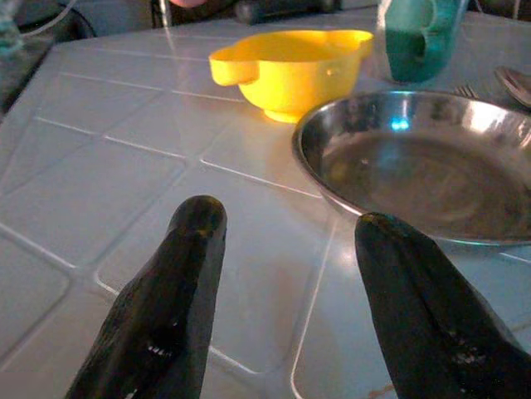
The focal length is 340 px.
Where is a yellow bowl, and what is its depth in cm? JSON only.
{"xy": [286, 71], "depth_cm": 23.1}
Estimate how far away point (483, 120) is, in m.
0.23
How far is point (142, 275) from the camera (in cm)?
6.8
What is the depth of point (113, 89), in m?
0.38
